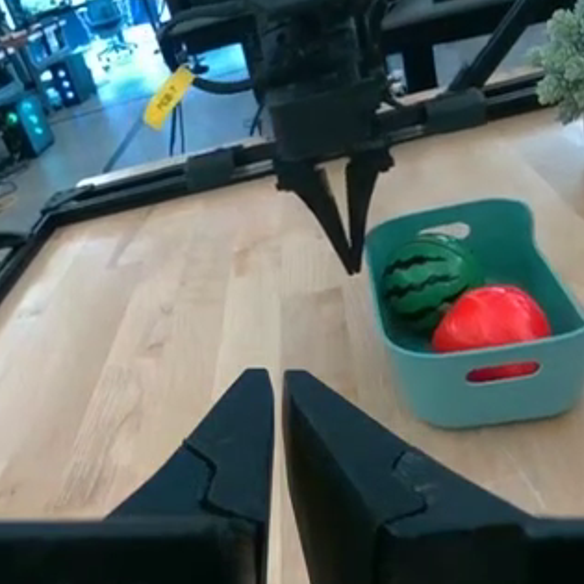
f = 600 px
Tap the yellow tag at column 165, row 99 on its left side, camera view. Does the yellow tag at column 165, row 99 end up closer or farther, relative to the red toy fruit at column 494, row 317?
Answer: closer
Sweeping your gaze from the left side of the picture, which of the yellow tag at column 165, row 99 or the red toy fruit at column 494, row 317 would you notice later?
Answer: the red toy fruit
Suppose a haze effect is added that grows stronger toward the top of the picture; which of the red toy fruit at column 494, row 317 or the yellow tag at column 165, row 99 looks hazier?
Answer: the yellow tag
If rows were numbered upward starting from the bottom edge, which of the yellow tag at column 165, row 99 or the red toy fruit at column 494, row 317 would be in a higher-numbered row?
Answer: the yellow tag
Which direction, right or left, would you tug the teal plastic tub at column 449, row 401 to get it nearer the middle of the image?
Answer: left
